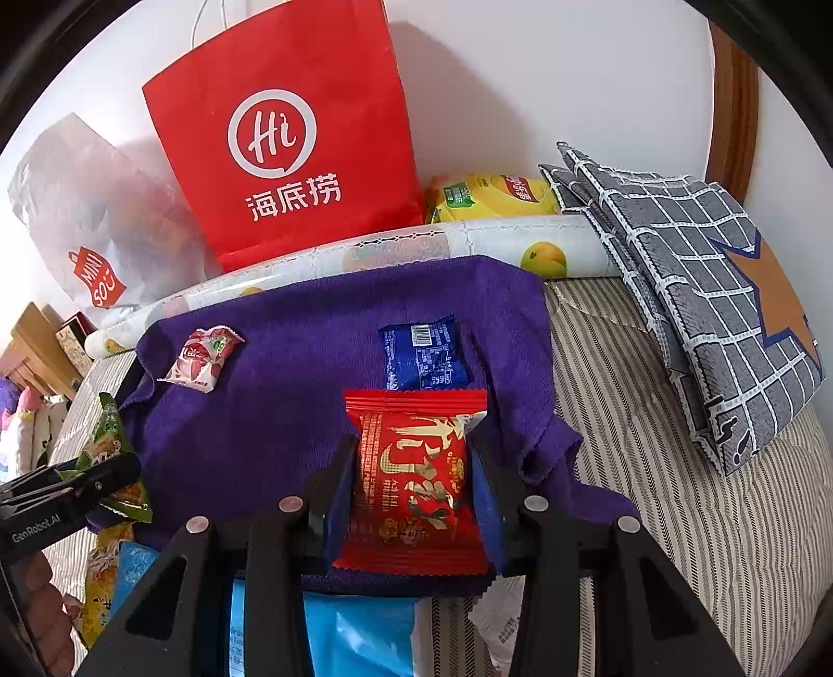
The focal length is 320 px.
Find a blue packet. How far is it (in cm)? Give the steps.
Pixel: (421, 357)
Edges: (386, 364), (461, 351)
Apparent size = √((461 - 386)² + (364 - 351)²) = 76 px
Real size ≈ 4.7 cm
Depth = focal length × real size / apparent size = 320 × 4.7 / 76 = 19.8 cm
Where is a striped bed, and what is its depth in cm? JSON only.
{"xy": [677, 469], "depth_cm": 13.3}
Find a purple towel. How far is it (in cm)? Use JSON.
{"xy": [291, 417], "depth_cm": 19.5}
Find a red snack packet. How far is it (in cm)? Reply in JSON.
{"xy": [411, 479], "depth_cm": 9.9}
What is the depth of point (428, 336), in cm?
20.5
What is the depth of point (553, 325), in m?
0.222
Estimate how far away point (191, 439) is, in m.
0.194
